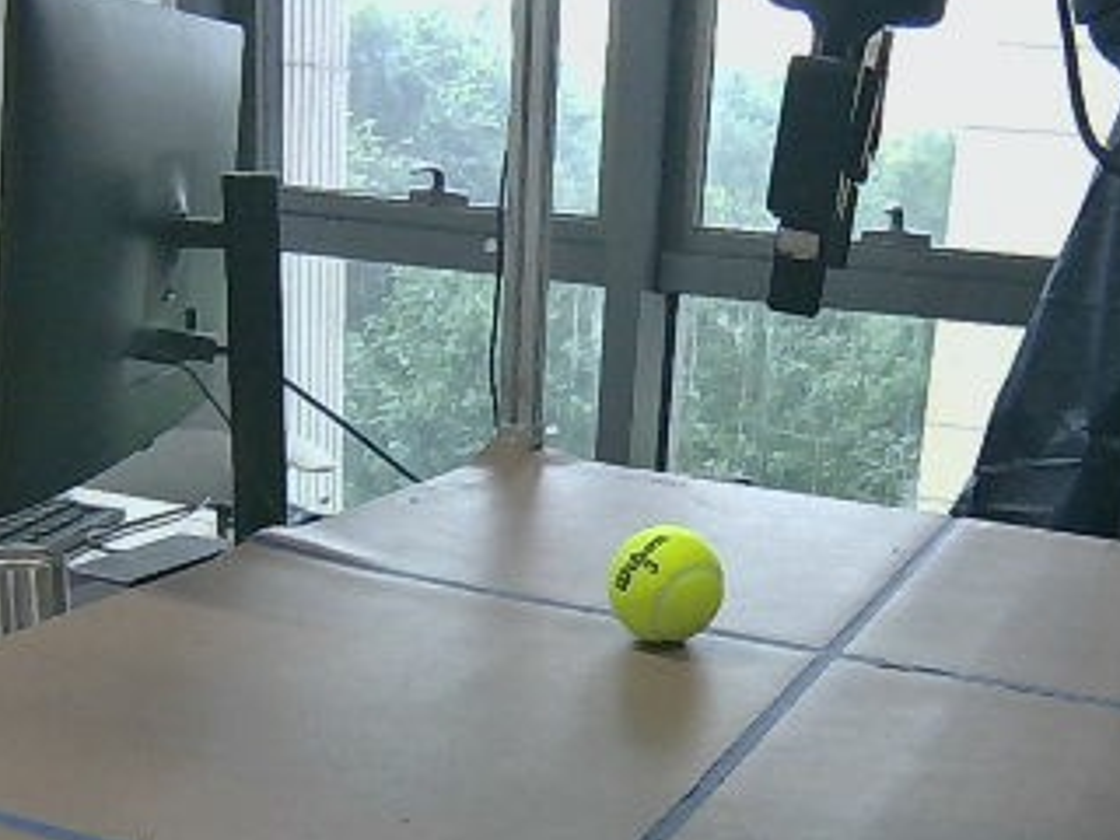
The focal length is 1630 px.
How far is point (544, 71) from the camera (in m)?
1.325
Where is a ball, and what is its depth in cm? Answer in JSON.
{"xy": [666, 579], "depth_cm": 91.9}
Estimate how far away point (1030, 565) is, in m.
1.179
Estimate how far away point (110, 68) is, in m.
1.044
